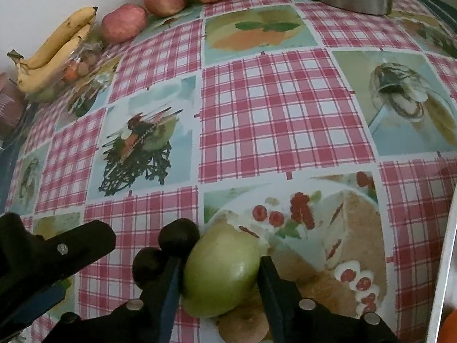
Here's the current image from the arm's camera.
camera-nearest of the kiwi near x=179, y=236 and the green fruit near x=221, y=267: the green fruit
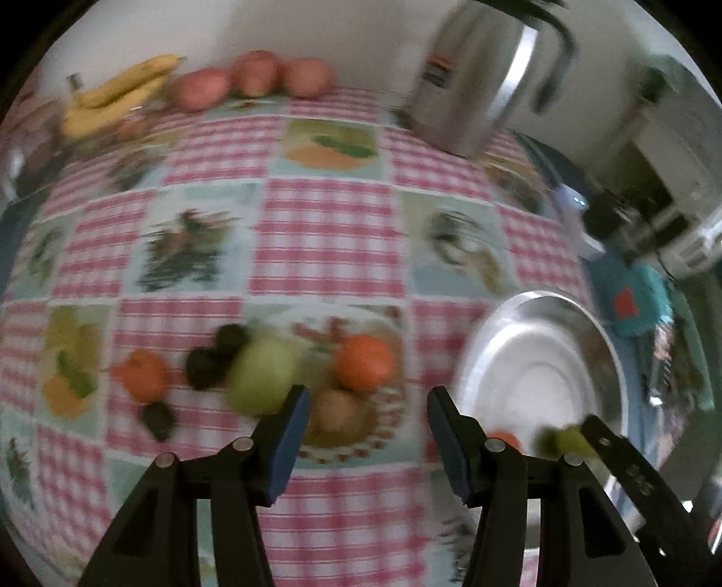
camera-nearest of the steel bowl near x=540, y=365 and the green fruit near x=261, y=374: the green fruit
